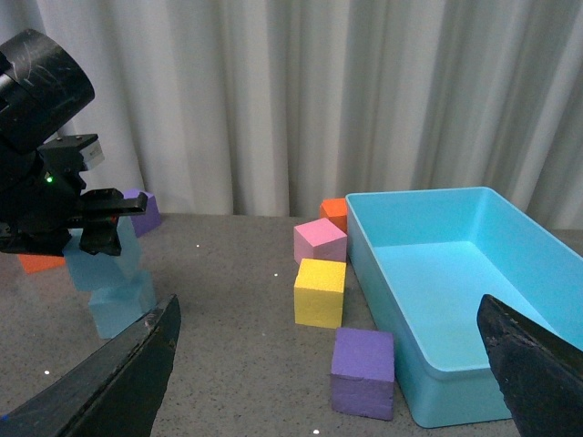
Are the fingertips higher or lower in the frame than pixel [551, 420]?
higher
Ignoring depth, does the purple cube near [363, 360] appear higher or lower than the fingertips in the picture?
lower
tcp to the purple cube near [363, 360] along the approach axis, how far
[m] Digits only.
0.156
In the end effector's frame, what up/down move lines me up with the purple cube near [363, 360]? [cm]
down by 21.5
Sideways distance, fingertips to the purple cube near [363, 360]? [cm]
right by 5.9
